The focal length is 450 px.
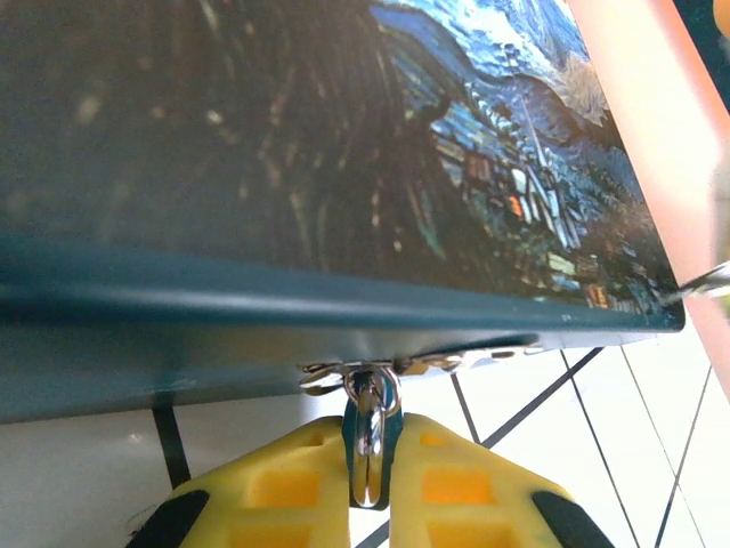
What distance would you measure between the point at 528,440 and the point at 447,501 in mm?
126

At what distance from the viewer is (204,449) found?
92 millimetres

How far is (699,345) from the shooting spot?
1.650ft

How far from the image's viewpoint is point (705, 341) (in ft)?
1.69

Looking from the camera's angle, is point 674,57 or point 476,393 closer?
point 476,393

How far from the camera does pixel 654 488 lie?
258 millimetres

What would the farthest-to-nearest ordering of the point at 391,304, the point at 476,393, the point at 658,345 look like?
the point at 658,345 → the point at 476,393 → the point at 391,304

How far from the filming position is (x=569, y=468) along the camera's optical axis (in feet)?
0.64

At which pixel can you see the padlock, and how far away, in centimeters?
(368, 440), 7.5 centimeters

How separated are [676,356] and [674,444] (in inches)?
4.78

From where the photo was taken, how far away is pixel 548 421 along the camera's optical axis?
196 mm

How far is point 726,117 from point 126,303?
0.68 meters

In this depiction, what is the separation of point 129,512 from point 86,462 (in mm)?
12

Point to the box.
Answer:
(342, 171)

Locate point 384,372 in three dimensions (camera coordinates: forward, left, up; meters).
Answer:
(0.079, -0.004, -0.017)

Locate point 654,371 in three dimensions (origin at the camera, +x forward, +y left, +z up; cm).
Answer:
(33.9, -22.1, -7.2)

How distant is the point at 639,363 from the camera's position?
31.8cm

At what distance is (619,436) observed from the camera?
0.814ft

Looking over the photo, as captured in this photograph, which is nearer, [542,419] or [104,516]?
[104,516]
